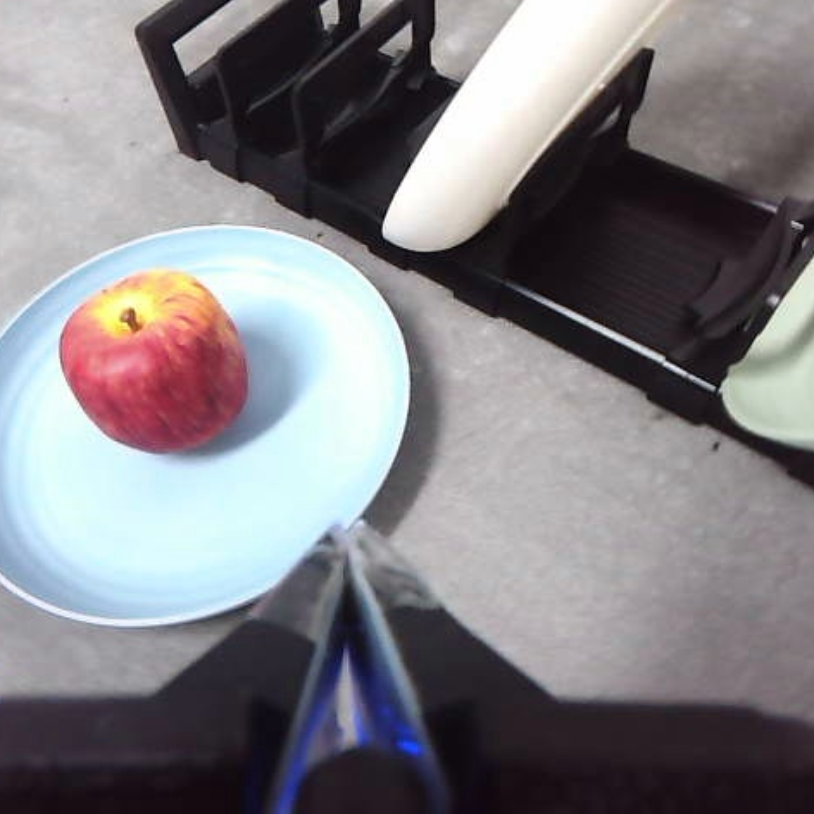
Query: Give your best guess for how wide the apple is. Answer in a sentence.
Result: The width of the apple is 6.7 cm.
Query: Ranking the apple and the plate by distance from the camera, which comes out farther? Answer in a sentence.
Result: Seen from the camera, of the apple and the plate the further one is the plate.
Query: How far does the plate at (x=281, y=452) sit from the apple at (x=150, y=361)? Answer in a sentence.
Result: The distance separating the apple and the plate is roughly 7.4 cm.
